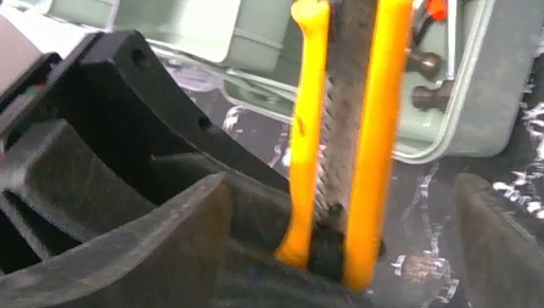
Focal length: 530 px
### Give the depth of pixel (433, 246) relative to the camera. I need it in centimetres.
Pixel (433, 246) lies at roughly 39.0 cm from the camera.

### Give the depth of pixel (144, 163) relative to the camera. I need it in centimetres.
Pixel (144, 163) lies at roughly 18.7 cm from the camera.

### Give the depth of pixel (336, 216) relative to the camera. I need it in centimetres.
Pixel (336, 216) lies at roughly 16.7 cm from the camera.

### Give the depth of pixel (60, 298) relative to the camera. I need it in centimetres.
Pixel (60, 298) lies at roughly 7.0 cm from the camera.

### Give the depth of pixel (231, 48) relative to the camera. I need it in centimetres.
Pixel (231, 48) lies at roughly 33.4 cm from the camera.

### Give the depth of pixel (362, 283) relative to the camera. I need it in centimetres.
Pixel (362, 283) lies at roughly 17.4 cm from the camera.

